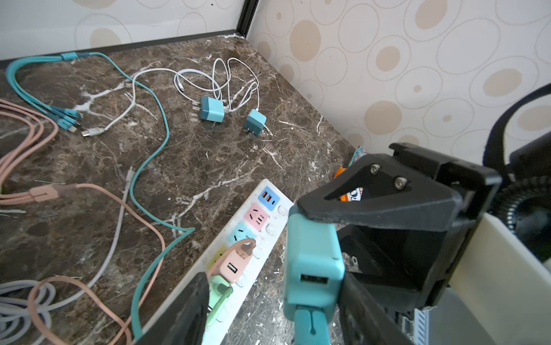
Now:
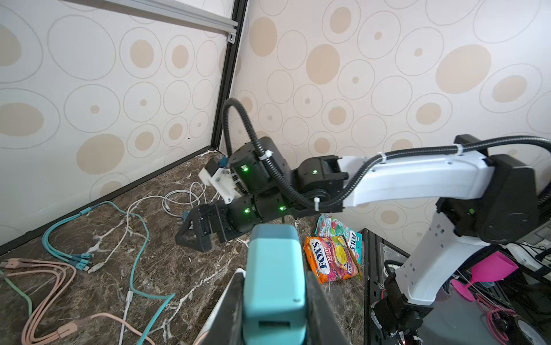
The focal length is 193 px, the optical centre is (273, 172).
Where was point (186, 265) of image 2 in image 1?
[202, 160]
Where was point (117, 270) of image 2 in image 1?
[115, 142]
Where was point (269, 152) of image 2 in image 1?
moved
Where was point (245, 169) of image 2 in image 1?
moved
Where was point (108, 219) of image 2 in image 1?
[102, 77]
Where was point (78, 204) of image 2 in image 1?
[58, 45]
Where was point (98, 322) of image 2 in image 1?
[90, 196]
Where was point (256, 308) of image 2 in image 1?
moved
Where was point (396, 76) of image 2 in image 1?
out of view
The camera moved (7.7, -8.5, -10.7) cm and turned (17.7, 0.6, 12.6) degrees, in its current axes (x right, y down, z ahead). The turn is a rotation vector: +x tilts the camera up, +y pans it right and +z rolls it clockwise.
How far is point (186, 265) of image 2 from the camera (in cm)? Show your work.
Same point in image 1: (202, 160)
Lens distortion: small, but non-square pixels can throw off triangulation
Depth by eye ≈ 44.4 cm
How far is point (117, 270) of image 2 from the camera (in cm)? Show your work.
Same point in image 1: (115, 142)
Lens distortion: small, but non-square pixels can throw off triangulation
Depth by eye ≈ 39.3 cm
